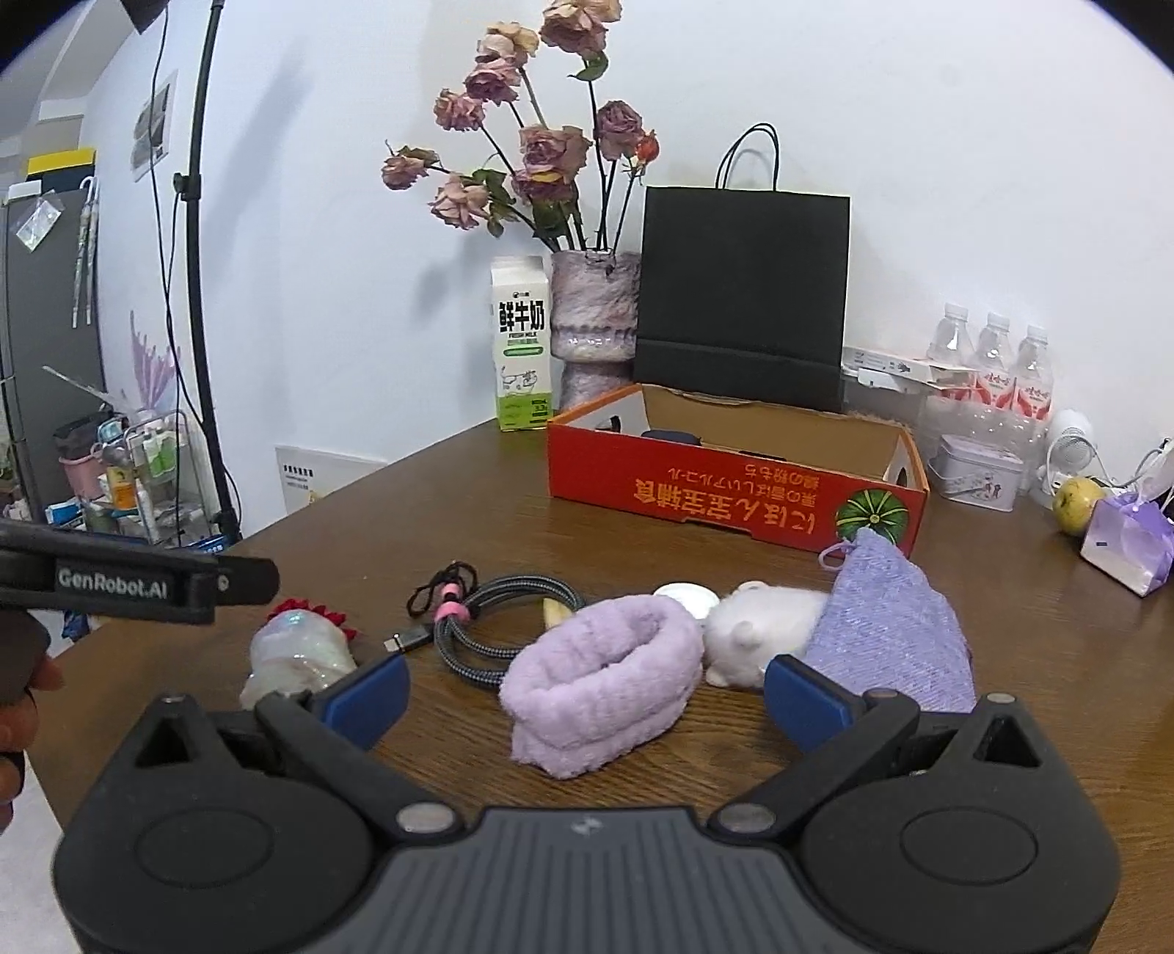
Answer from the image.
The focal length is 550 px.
To pick up the milk carton, how wide is it across? Roughly is fine. Write numbers in words. seventy-one millimetres
What distance is the milk carton from the camera at? Roughly is fine. Write numbers in words. six hundred thirty-eight millimetres
What distance is the lilac pouch seen at 886,630 from the camera at? Roughly is fine. Write numbers in words. two hundred seventeen millimetres
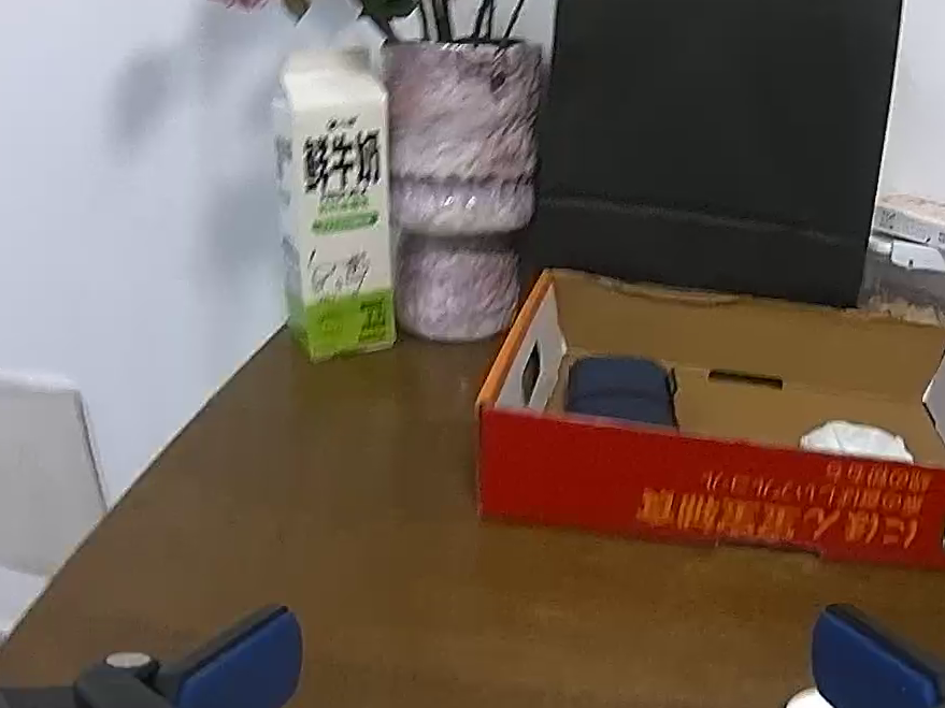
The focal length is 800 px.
To pick up the vase seen at 462,101, how wide is it across? Roughly is fine. Write numbers in words. one hundred eight millimetres
What distance is the black bag from the camera at? Roughly is fine. Write numbers in words. five hundred forty-three millimetres
What distance is the box seen at 761,369 from the camera at? Roughly is fine. Write numbers in words. six hundred six millimetres
